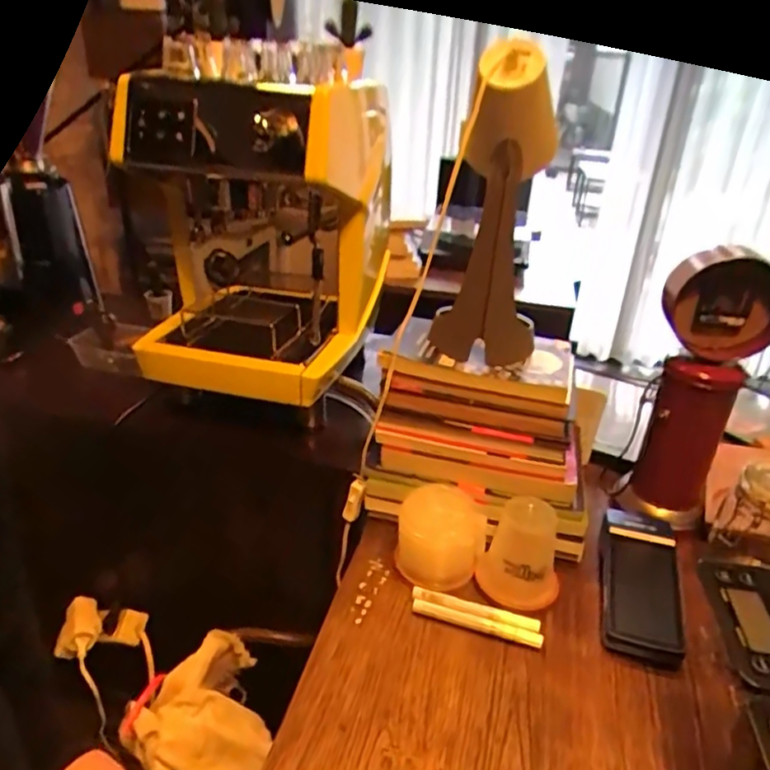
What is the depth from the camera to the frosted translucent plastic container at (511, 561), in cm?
71.5
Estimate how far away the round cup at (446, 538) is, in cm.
73.1
